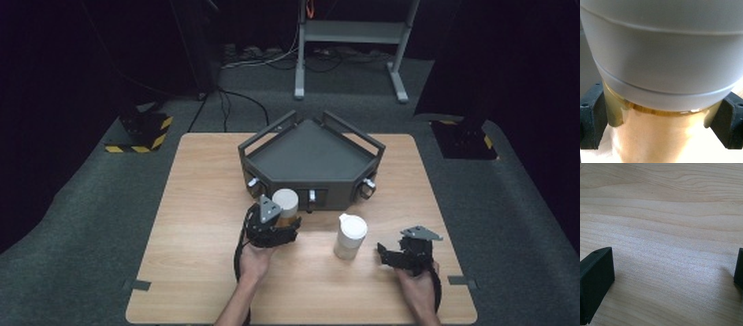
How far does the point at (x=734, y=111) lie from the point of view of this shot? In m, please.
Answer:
0.077
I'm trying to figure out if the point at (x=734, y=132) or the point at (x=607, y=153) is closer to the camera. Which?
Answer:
point at (x=734, y=132)
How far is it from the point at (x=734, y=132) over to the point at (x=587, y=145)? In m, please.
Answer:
0.075
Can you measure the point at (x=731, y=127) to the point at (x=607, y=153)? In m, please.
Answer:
0.117
